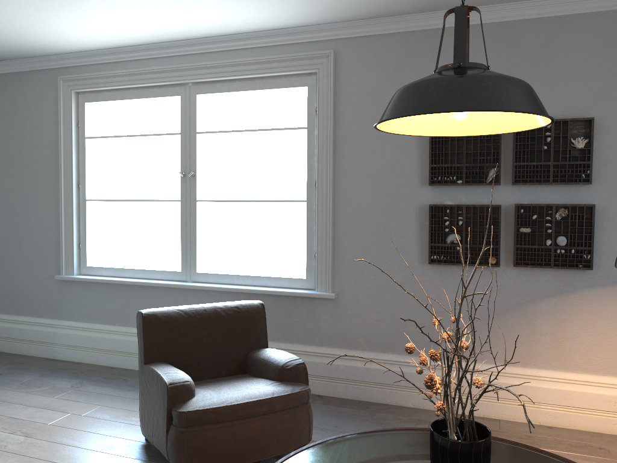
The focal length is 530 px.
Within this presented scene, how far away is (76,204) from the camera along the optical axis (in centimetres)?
483

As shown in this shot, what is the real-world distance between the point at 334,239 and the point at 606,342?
1912 mm

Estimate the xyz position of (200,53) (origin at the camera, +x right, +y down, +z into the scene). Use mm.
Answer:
(-869, -1405, 4316)

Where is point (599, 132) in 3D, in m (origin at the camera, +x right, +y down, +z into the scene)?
(1.83, -0.60, 3.36)

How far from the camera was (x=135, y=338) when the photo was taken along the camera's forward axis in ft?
15.1

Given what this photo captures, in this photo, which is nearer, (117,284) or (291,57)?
(291,57)

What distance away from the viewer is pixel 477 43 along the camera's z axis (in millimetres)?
3591

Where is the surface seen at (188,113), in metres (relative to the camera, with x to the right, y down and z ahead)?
(-0.99, -0.95, 4.41)

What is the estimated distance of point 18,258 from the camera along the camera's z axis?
5067 mm

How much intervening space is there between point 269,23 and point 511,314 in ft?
8.68

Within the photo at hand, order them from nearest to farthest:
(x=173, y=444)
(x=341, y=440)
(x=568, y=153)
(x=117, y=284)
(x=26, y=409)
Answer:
(x=341, y=440), (x=173, y=444), (x=568, y=153), (x=26, y=409), (x=117, y=284)

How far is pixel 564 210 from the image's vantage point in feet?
11.1

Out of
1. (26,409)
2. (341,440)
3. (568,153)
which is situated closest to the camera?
(341,440)

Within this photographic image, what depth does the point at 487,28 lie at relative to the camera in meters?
3.57

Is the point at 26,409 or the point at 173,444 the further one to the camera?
the point at 26,409

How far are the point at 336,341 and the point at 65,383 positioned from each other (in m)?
2.19

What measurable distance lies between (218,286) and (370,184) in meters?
1.46

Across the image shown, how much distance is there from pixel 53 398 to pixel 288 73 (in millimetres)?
2972

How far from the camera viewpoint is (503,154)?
11.7 feet

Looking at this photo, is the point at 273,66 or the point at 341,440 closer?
the point at 341,440

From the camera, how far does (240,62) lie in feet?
13.6

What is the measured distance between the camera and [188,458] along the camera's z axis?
2547 mm

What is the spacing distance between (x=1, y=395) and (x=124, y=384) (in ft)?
2.83
